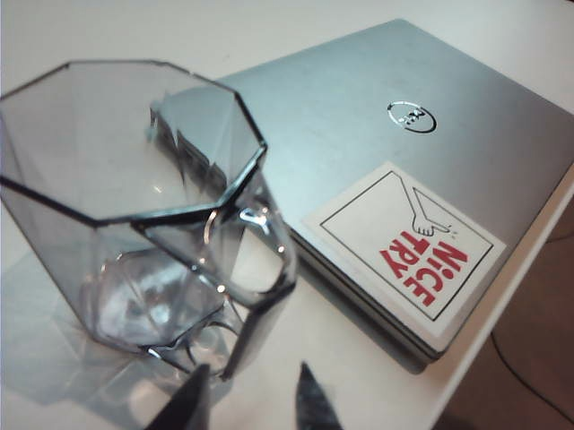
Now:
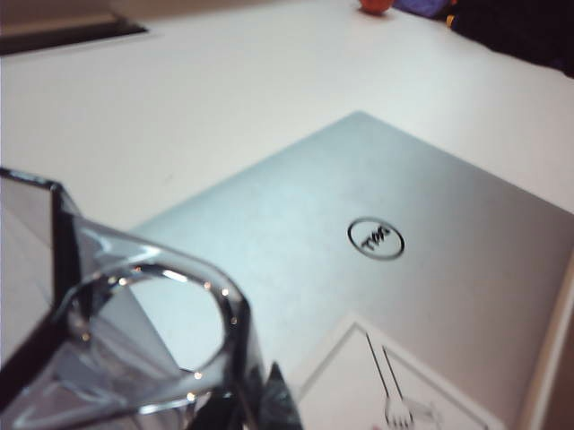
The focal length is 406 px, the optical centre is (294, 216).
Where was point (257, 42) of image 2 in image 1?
out of view
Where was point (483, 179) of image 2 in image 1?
[512, 86]
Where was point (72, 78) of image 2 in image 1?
out of view
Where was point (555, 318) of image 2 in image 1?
[561, 189]
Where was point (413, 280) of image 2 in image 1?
[441, 149]
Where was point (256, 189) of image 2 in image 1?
[308, 69]
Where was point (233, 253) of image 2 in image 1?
[290, 111]
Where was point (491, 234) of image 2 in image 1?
[514, 126]
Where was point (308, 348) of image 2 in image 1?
[352, 181]
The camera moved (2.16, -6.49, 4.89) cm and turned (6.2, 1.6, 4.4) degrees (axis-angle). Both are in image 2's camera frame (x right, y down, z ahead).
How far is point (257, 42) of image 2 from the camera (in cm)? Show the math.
Same point in image 1: out of view, so can't triangulate
Depth ≈ 61.7 cm
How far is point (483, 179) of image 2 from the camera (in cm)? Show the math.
Same point in image 1: (512, 86)
Lens distortion: small
Without the rotation = (512, 86) rotated by (-6.2, -1.6, -4.4) degrees = (483, 119)
Shift in y = 119 − 179 = -60 px
Pixels from centre = 119 − 216 = -97 px
Depth = (focal length × move down − pixels from centre × move ahead) ÷ shift = (406 × (-6.49) − (-97) × 4.89) ÷ (-60) = (-2634.94 − (-474.33)) ÷ (-60) = -2160.61 ÷ (-60) = 36.0 cm
